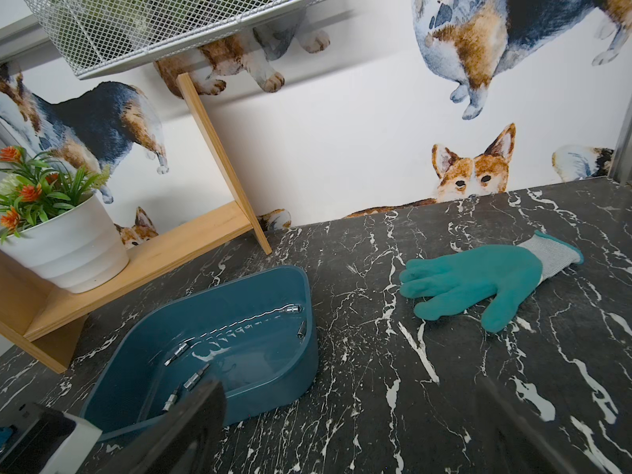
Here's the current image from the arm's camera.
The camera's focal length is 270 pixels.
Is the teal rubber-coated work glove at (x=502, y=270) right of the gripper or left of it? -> right
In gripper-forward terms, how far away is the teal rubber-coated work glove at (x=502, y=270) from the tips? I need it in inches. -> approximately 8.8 inches
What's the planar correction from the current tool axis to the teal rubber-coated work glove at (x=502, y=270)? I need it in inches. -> 7.5 inches right, then 3.7 inches down
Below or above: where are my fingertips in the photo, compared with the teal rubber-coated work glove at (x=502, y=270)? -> below
